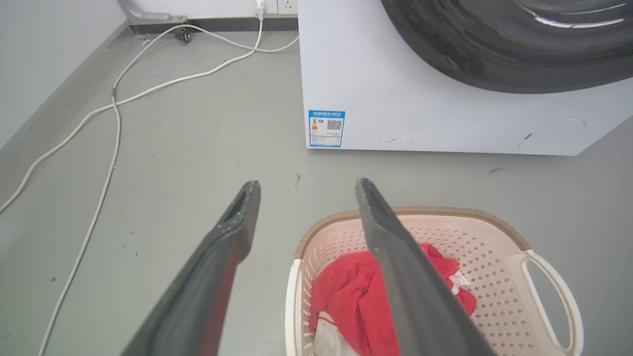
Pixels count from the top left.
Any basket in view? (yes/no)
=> yes
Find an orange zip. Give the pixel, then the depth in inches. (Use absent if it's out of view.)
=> absent
